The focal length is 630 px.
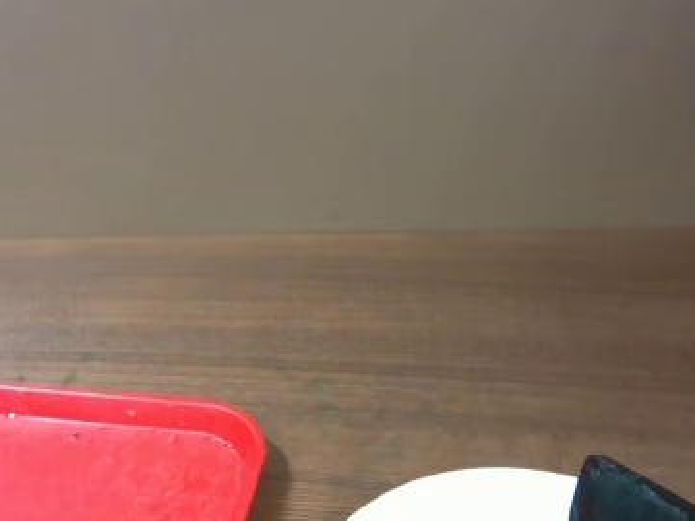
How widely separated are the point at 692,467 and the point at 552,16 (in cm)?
36.6

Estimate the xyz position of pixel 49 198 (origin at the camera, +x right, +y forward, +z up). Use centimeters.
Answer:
(-32.2, 64.5, 6.7)

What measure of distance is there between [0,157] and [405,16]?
0.437 meters

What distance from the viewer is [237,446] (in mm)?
359

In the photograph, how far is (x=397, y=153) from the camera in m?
0.601

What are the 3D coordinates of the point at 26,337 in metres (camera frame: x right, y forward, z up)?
(-0.261, 0.483, -0.063)

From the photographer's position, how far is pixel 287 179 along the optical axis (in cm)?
62.0

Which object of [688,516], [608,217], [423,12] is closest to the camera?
[688,516]

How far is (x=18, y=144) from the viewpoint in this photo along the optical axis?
0.620 meters

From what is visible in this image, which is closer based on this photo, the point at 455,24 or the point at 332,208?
the point at 455,24

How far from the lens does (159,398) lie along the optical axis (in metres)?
0.382

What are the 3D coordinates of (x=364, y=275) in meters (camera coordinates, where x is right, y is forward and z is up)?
(0.014, 0.554, -0.013)

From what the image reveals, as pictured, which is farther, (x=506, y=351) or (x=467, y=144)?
(x=467, y=144)

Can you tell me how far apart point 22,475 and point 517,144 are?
480 mm

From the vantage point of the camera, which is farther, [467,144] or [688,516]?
[467,144]

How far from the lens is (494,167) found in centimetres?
60.2

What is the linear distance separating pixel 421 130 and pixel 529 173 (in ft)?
0.353

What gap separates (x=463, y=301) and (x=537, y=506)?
0.749ft

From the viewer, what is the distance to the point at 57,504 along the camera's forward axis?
12.72 inches

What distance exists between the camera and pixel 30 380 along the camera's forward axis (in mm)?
431

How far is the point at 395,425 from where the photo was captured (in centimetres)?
38.3

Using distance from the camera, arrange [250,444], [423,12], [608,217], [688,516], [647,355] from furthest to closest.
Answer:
[608,217] → [423,12] → [647,355] → [250,444] → [688,516]

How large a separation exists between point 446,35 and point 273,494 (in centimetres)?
40.6
